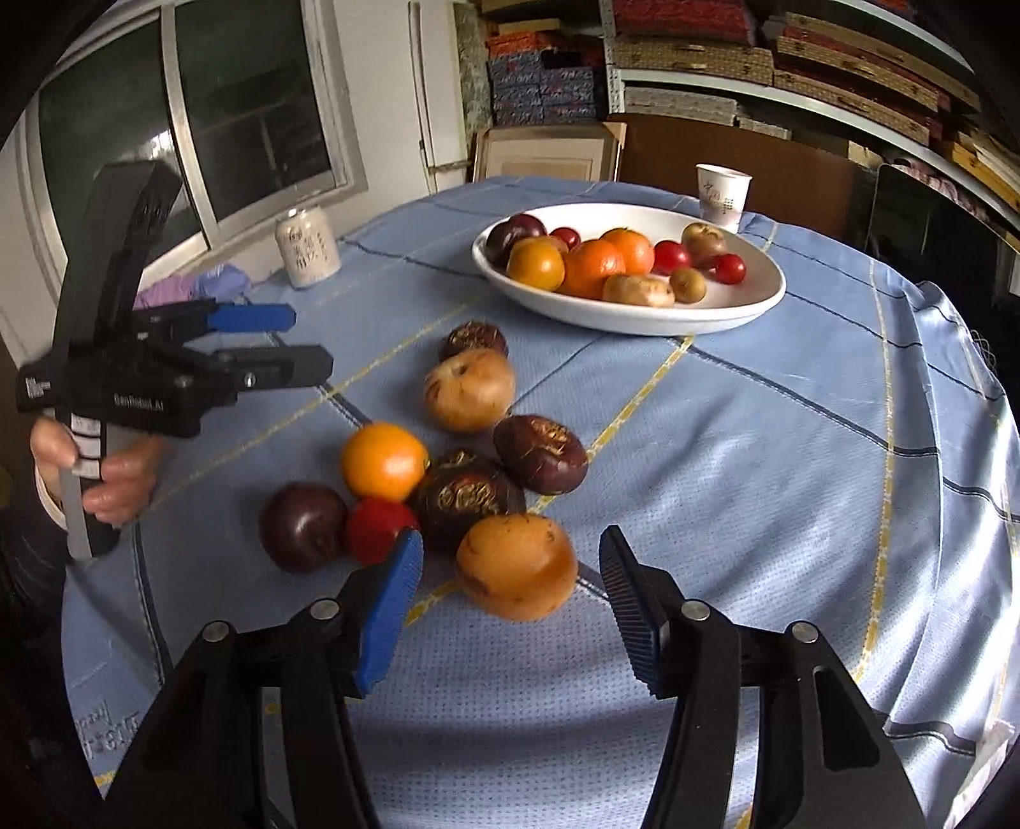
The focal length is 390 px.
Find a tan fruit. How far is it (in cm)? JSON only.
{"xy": [517, 568], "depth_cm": 11.5}
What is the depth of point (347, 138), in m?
1.051
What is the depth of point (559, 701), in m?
0.108
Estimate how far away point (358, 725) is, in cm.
10.1
